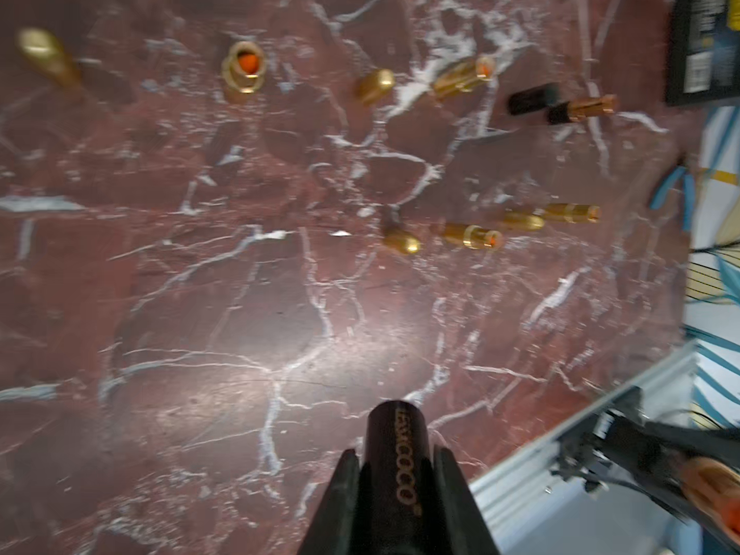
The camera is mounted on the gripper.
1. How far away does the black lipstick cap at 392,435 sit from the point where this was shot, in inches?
3.8 in
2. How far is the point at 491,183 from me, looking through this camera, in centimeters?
34.6 cm
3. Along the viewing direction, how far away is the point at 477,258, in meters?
0.355 m
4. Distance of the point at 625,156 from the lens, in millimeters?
436 mm
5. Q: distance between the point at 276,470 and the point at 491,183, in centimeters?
31.5 cm
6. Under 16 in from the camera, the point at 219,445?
Yes
